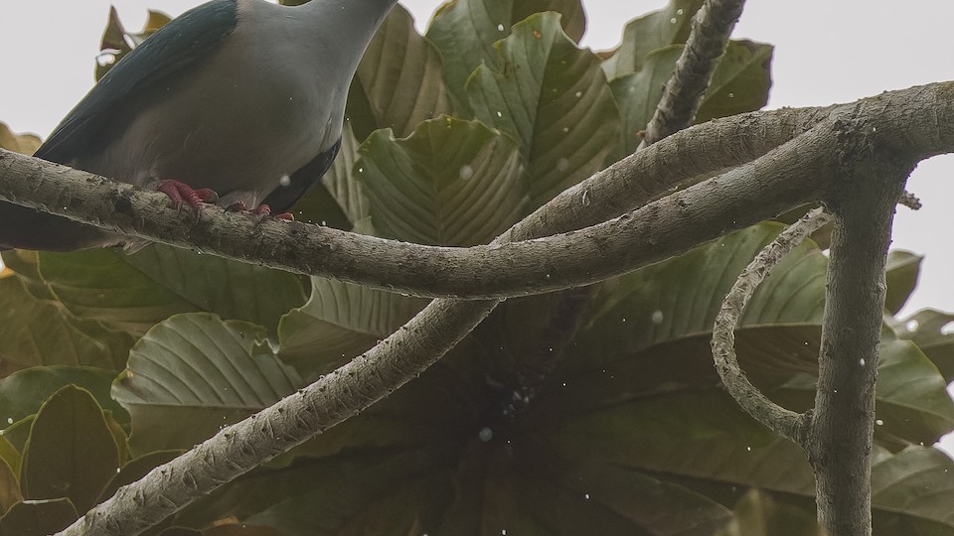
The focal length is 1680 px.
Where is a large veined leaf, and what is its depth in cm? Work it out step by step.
Location: (165, 287)
Endpoints: (41, 278), (303, 294)
Apparent size = sqrt((303 - 41)^2 + (294 - 278)^2) = 262 px
True size: about 16.6 cm
Depth = focal length * true size / apparent size = 1680 * 16.6 / 262 = 106.4 cm
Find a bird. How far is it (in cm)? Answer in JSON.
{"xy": [181, 120], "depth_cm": 110.8}
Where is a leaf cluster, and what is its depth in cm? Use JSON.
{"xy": [11, 517], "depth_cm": 91.1}
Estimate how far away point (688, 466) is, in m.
0.98
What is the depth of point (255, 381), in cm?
98.6
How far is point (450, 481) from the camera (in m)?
1.00
